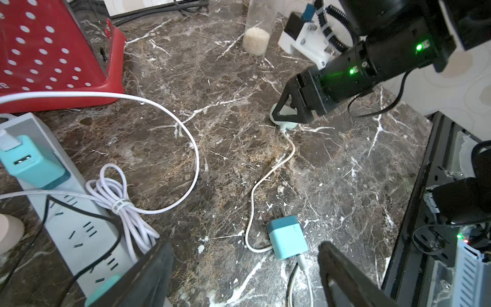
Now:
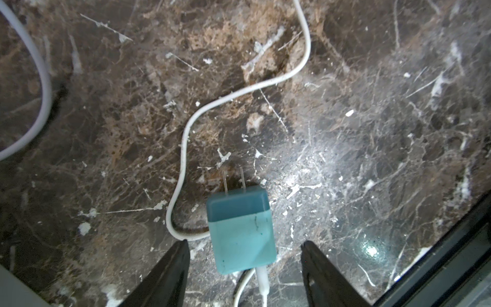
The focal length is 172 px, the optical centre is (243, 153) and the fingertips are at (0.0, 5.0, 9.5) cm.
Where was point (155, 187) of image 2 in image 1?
[238, 222]
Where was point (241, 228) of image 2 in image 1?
[288, 231]
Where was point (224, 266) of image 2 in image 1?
[285, 251]
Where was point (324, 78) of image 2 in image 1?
[305, 171]
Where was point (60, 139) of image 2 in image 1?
[195, 199]
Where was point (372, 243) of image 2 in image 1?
[357, 255]
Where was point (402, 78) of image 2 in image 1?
[337, 170]
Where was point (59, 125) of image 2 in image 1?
[195, 193]
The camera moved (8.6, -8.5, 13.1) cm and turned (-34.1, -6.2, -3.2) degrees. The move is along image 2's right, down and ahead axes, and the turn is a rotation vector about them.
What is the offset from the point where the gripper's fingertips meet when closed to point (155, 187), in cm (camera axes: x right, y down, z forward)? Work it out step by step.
Match in image 1: (238, 222)
Lens distortion: small
Corrected for the turn = (238, 222) rotated by (34.1, 6.2, 3.2) degrees = (256, 116)
Parallax in x = 256 - 155 = 101 px
Pixels from centre = 256 - 243 = 13 px
Depth = (focal length * move right - pixels from centre * move ahead) / parallax = (172 * 8.6 - 13 * 13.1) / 101 = (1479.2 - 170.3) / 101 = 1308.9 / 101 = 13.0 cm
Right of the camera ~ -6.6 cm
Down from the camera ~ 2.4 cm
From the fingertips = (right, down, depth) - fingertips = (-6.6, 2.4, 13.0) - (0.0, 5.0, 9.5) = (-6.6, -2.6, 3.5) cm
Between the fingers? no
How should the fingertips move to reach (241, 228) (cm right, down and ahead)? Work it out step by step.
Match in image 1: (288, 231)
Lens distortion: small
Corrected for the turn = (288, 231) rotated by (34.1, 6.2, 3.2) degrees = (303, 127)
Parallax in y = 127 - 228 = -101 px
Pixels from centre = 127 - 153 = -26 px
Depth = (focal length * move down - pixels from centre * move ahead) / parallax = (172 * (-8.5) - (-26) * 13.1) / (-101) = (-1462 - (-340.6)) / (-101) = -1121.4 / (-101) = 11.1 cm
Right of the camera ~ -0.2 cm
Down from the camera ~ 4.6 cm
From the fingertips = (right, down, depth) - fingertips = (-0.2, 4.6, 11.1) - (0.0, 5.0, 9.5) = (-0.2, -0.4, 1.6) cm
Between the fingers? no
